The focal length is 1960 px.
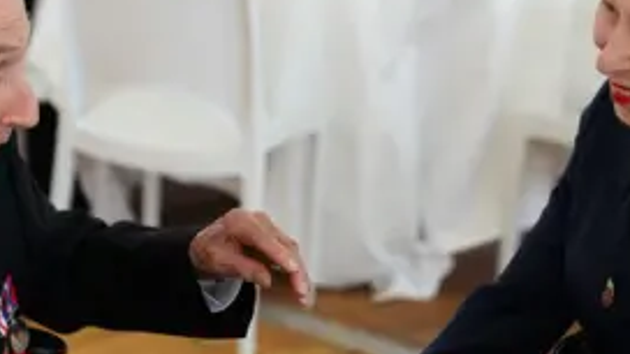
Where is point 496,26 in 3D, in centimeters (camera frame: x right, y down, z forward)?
(38, -31, 411)

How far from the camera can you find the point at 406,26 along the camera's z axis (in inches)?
162

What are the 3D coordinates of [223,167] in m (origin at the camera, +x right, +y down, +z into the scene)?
(-0.18, -0.02, 3.87)

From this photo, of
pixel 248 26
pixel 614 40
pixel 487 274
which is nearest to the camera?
pixel 614 40

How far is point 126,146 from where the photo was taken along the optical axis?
3899mm

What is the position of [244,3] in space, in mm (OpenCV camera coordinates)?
(-134, -329, 3728)

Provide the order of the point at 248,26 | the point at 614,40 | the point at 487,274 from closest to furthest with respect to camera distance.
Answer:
the point at 614,40 → the point at 248,26 → the point at 487,274

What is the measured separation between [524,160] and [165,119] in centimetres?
81

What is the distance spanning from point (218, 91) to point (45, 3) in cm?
69

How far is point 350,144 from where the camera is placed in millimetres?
4138

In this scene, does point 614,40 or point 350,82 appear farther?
point 350,82

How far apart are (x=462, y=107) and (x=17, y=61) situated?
7.53ft

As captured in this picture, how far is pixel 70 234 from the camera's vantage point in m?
2.24

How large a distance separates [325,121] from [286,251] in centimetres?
209

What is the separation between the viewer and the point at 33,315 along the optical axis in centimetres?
229

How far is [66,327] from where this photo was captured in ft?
7.49

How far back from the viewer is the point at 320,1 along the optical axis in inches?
159

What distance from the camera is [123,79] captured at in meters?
3.94

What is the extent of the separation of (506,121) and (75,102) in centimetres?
92

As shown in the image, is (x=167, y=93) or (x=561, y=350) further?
(x=167, y=93)

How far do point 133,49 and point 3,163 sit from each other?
1706 millimetres

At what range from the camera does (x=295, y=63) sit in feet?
13.1

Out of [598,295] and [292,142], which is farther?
[292,142]
